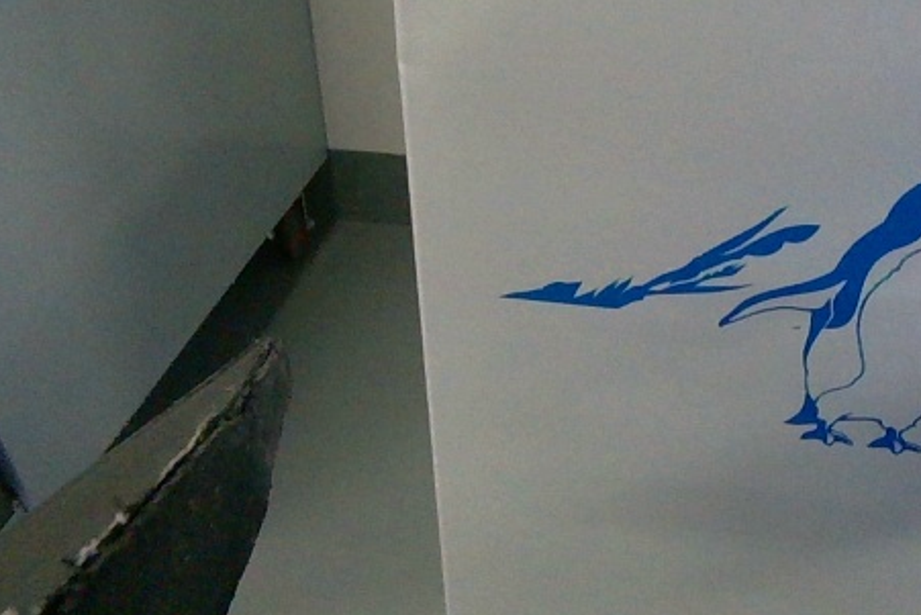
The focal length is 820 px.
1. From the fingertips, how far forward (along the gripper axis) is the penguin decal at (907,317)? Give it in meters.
Looks like 0.161 meters.
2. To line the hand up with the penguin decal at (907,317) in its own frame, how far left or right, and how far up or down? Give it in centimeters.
The gripper should go 12.8 centimeters to the right and 11.7 centimeters down.
